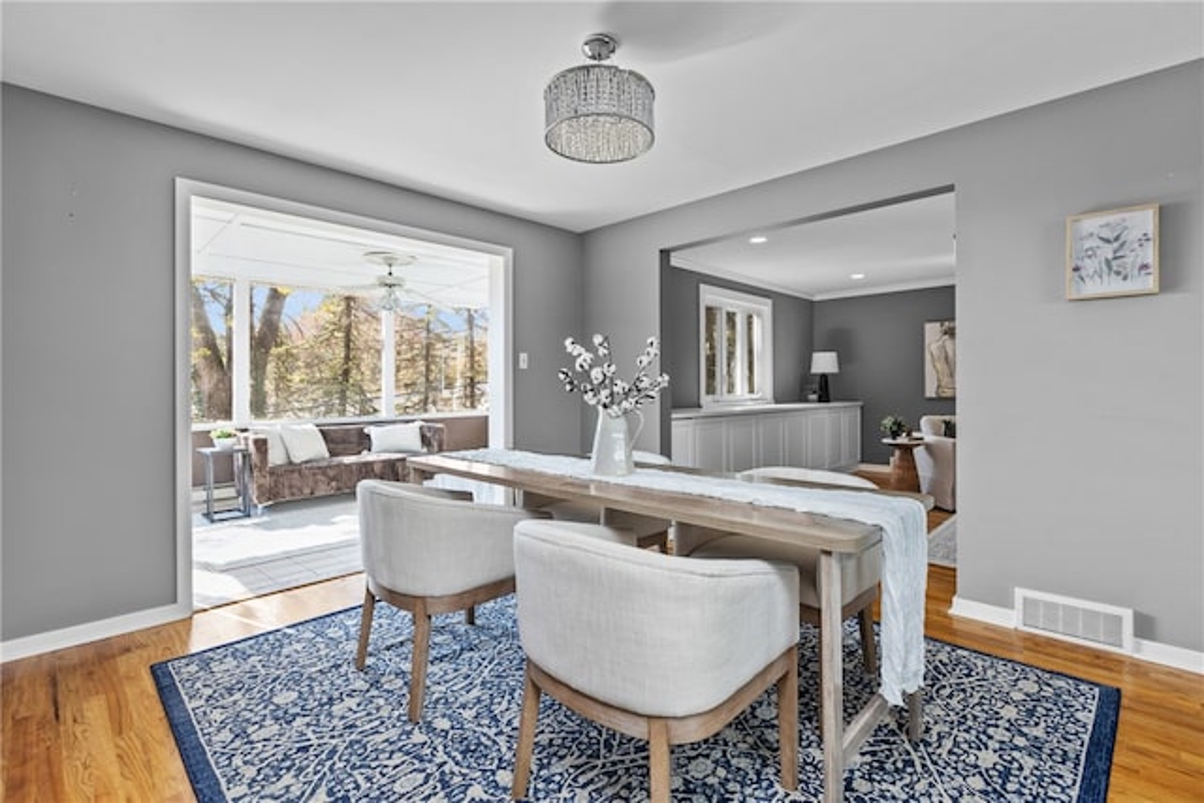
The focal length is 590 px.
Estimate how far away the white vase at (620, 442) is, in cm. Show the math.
Endpoints: (621, 412), (611, 476)
Physical size ≈ 25.2 cm
Size in pixels = √((621 - 611)² + (476 - 412)²) = 65 px
Distance from the camera = focal length × physical size / size in pixels = 590 × 25.2 / 65 = 228.7 cm
